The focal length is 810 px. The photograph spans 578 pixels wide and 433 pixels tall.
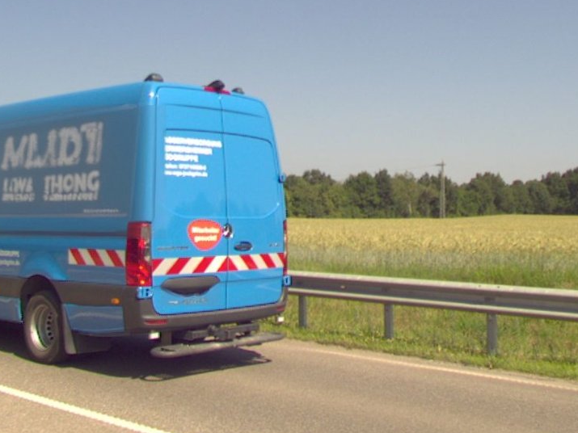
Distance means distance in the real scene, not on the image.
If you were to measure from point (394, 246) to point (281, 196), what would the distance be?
2.65 m

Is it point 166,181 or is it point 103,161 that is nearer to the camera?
point 166,181

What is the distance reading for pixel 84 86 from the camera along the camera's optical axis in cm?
738

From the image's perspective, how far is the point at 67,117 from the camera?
24.6ft

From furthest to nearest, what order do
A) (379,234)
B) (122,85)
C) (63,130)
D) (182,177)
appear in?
1. (379,234)
2. (63,130)
3. (122,85)
4. (182,177)

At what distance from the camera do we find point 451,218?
17.4 m

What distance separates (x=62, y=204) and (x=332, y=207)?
248 cm

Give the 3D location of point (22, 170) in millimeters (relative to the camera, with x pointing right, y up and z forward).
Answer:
(-2637, 445, 7949)

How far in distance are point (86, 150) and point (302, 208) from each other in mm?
1991

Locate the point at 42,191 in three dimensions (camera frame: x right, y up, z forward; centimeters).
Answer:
(-234, 24, 765)

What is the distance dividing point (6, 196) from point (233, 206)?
2.88 metres

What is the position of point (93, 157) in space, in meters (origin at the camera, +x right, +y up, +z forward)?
(-1.73, 0.52, 7.12)

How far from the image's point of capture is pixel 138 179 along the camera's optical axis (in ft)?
22.0

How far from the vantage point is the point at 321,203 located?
289 inches

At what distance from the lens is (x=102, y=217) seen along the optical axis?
7598 millimetres

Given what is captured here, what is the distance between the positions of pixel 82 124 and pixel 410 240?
3844 millimetres

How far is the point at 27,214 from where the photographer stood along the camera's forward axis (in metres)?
7.84

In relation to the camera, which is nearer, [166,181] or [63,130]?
[166,181]

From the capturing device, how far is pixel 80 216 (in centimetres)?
761

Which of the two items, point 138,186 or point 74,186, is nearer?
point 138,186

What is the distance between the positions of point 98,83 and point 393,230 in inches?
149

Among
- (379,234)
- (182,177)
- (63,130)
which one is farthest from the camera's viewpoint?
(379,234)

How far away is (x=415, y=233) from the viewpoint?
9.03 m
